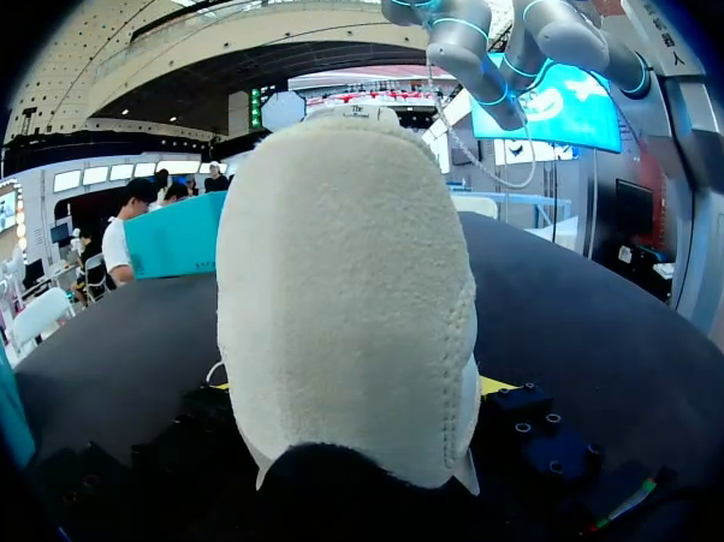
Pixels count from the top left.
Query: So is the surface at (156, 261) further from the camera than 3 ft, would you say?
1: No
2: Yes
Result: 1
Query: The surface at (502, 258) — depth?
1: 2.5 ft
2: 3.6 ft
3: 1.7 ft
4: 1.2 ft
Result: 4
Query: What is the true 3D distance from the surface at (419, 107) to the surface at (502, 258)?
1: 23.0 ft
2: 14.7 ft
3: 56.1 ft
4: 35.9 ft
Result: 1
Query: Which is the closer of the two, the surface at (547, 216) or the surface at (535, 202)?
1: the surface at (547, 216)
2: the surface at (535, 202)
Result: 2
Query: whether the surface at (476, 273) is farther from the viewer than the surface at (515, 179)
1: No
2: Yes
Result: 1
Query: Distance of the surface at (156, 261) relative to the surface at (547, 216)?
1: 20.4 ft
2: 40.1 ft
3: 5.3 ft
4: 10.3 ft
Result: 4
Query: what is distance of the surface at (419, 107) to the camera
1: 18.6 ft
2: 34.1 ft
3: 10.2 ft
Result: 1
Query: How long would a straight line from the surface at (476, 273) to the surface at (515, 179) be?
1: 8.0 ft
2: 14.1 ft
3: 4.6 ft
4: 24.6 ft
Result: 2
